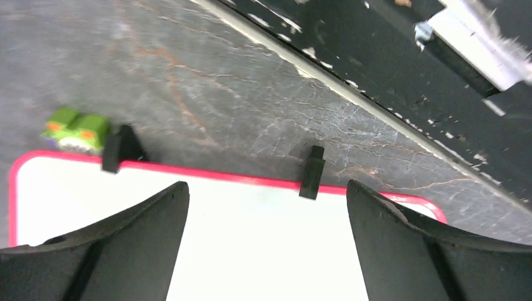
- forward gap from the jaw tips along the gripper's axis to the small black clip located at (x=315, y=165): 4 centimeters
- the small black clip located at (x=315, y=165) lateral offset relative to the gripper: Right by 3 centimeters
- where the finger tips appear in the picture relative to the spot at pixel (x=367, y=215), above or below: Above
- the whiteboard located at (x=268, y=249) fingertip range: 12 centimeters
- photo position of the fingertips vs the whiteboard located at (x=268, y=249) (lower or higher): Higher
